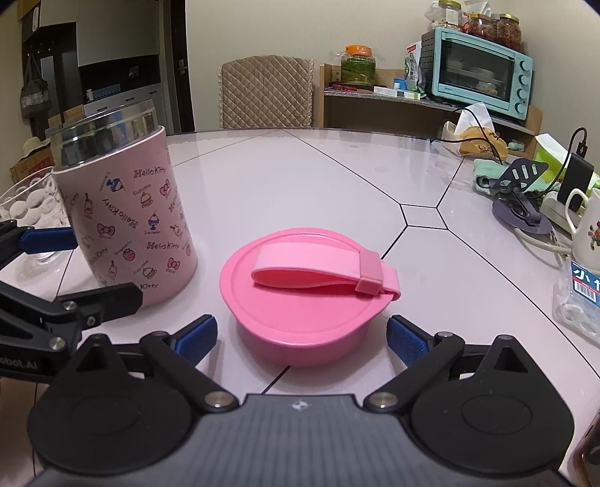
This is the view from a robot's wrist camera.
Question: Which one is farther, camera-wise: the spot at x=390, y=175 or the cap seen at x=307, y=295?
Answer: The spot at x=390, y=175.

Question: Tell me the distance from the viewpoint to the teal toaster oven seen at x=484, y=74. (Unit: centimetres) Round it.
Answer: 73 cm.

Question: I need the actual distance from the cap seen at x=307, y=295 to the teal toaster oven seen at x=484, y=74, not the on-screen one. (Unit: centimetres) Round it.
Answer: 116 cm.

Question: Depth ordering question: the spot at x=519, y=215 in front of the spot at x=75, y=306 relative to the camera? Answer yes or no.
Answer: No.

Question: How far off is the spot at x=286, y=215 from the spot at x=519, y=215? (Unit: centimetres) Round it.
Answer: 26 cm.

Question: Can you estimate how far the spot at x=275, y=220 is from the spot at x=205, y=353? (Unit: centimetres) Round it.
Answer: 16 cm.

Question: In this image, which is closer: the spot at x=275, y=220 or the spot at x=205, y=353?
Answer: The spot at x=205, y=353.

